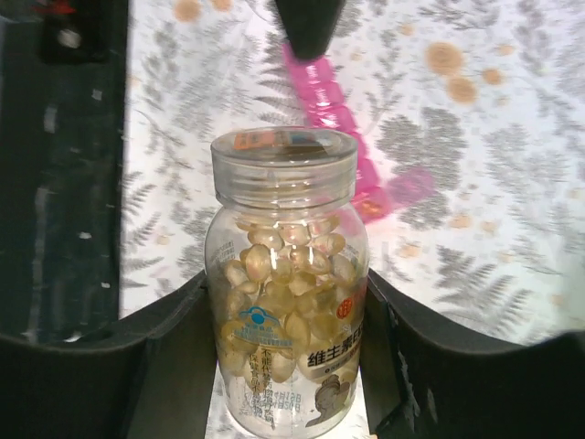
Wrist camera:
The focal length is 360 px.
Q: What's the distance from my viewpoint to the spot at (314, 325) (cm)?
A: ~9.5 cm
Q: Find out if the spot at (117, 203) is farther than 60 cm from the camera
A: no
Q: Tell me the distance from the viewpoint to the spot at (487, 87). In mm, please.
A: ~375 mm
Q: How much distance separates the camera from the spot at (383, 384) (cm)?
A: ~9.5 cm
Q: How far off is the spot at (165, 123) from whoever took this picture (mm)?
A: ~362 mm
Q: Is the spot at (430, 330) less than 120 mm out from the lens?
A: yes
